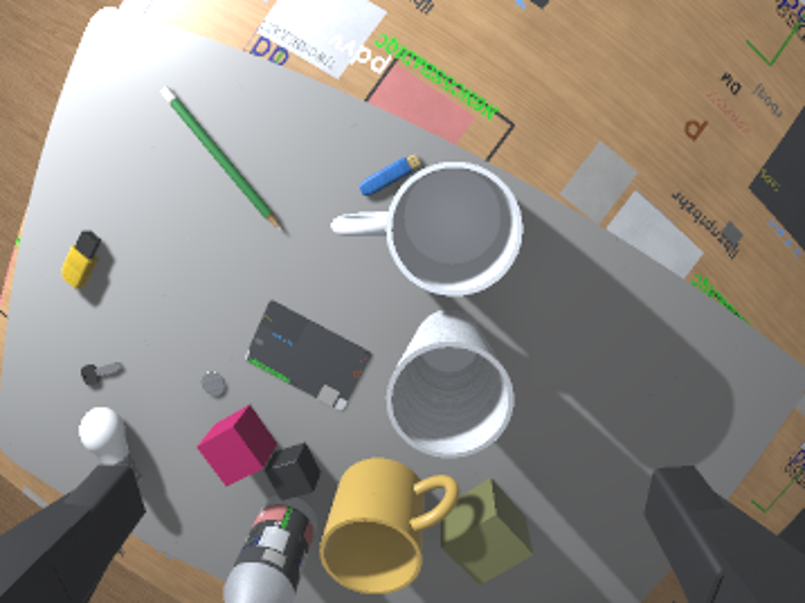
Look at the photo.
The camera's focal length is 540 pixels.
* **nearest to tool tip (the mug located at <376, 545> vs the mug located at <446, 228>):** the mug located at <446, 228>
* **nearest to tool tip (the point at <637, 7> vs the plug located at <390, 176>):** the plug located at <390, 176>
* **nearest to tool tip (the cup located at <450, 388> vs the block located at <293, 471>):** the cup
